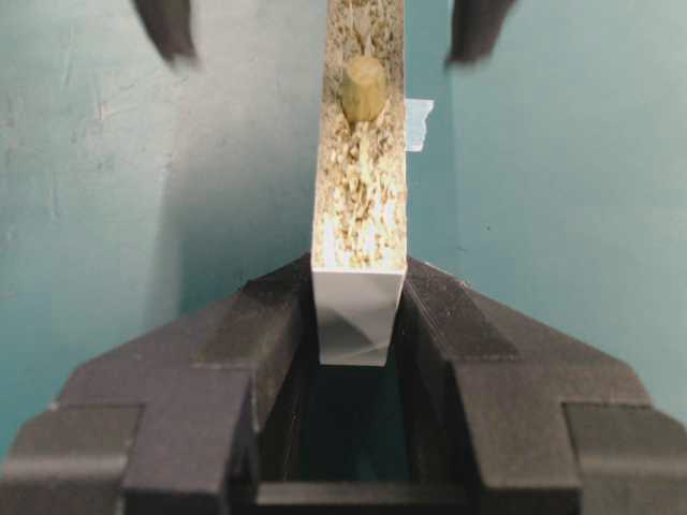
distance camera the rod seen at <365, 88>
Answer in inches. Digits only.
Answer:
5.0
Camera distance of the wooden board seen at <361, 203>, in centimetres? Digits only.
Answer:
12.7
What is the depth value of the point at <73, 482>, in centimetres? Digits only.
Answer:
6.7
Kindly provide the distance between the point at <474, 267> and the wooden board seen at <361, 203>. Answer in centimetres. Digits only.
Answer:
4.6
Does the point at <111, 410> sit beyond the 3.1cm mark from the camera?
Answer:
Yes
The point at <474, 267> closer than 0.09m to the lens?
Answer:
No
